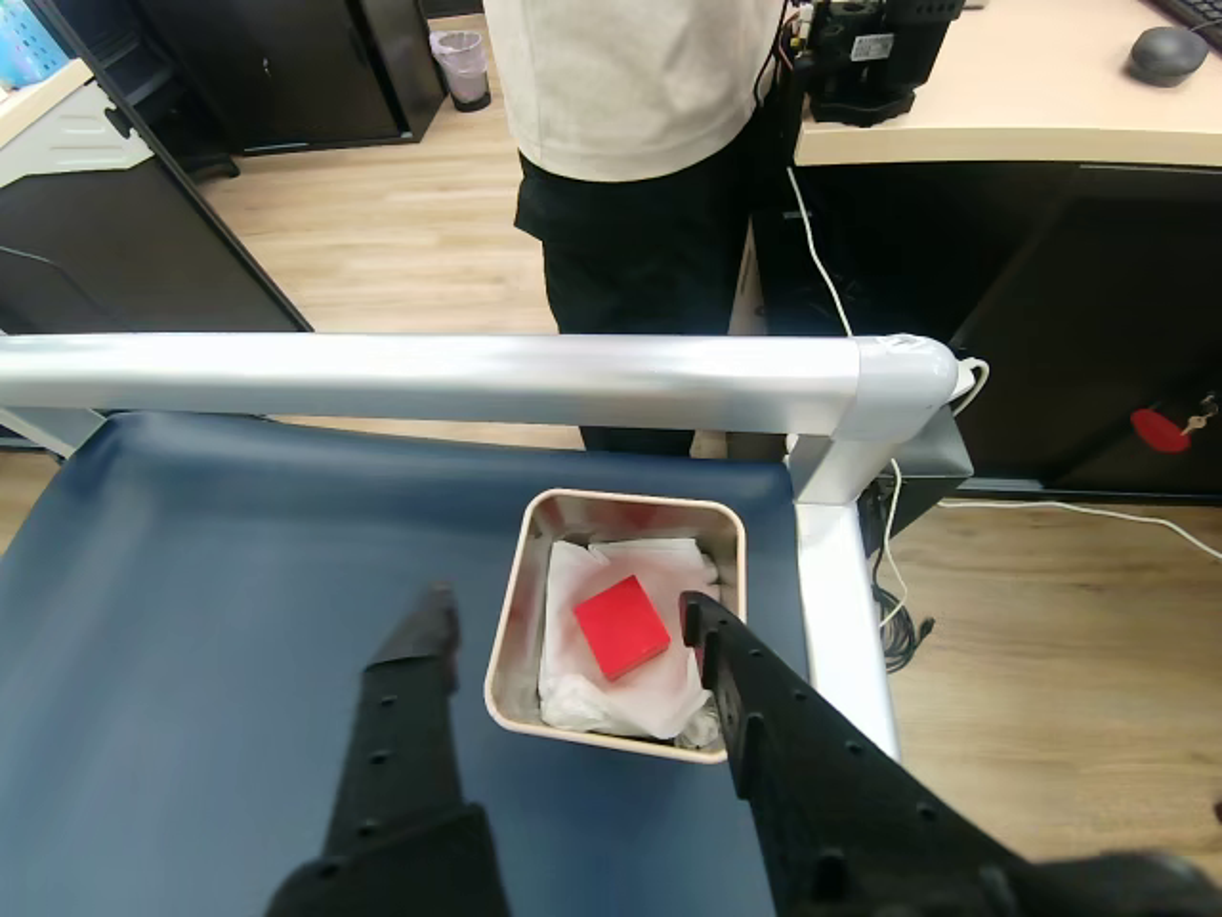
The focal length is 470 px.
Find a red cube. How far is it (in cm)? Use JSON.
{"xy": [623, 627], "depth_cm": 17.2}
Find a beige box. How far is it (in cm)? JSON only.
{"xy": [508, 648], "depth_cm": 15.8}
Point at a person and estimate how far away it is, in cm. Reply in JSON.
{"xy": [631, 117], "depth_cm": 42.0}
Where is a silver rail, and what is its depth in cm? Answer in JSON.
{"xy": [480, 379], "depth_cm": 18.4}
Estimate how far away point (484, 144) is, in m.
2.014
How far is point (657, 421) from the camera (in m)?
0.189
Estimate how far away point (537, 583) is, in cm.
17.7
